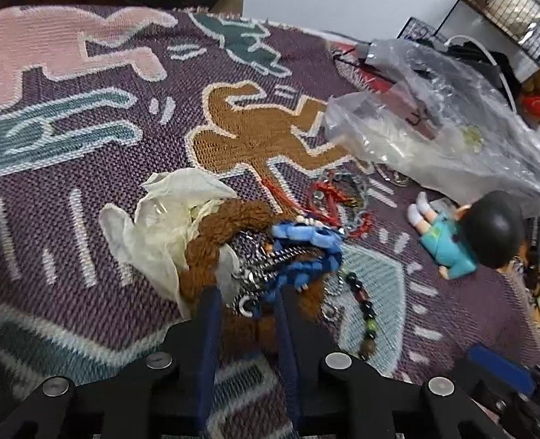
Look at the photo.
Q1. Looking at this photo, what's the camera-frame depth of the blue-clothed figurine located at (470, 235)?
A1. 23.9 cm

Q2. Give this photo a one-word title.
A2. Clutter

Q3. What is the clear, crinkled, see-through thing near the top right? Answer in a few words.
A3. A clear plastic bag

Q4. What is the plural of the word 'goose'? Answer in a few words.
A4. It is 'geese'

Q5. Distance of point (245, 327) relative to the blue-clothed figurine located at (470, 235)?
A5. 19.3 cm

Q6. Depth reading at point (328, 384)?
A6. 7.5 cm

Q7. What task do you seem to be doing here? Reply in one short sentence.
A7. I seem to be reaching for a pile of small items on a cloth.

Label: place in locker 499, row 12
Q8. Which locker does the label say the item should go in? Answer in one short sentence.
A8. It should go in locker 499.

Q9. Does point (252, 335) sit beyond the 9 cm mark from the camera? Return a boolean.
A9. true

